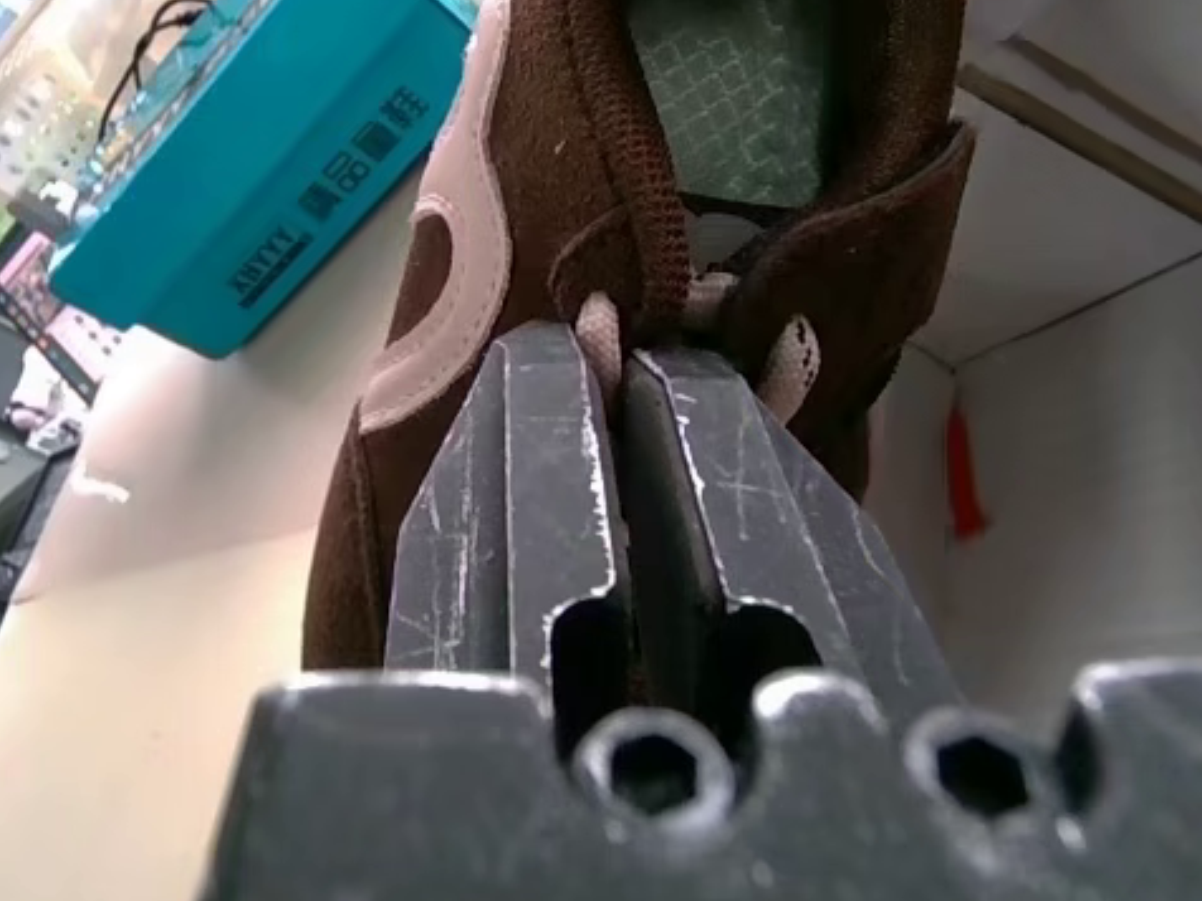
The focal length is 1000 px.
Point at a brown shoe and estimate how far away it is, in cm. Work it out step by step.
Location: (710, 56)
Endpoints: (434, 149), (933, 297)
Span in pixels = sqrt((933 - 434)^2 + (297 - 149)^2) = 520 px
Physical span ≈ 6.2 cm
Distance = focal length * physical span / span in pixels = 1000 * 6.2 / 520 = 11.9 cm
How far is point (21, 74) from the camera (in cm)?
59.2
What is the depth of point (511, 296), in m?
0.109
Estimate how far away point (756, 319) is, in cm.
9.8
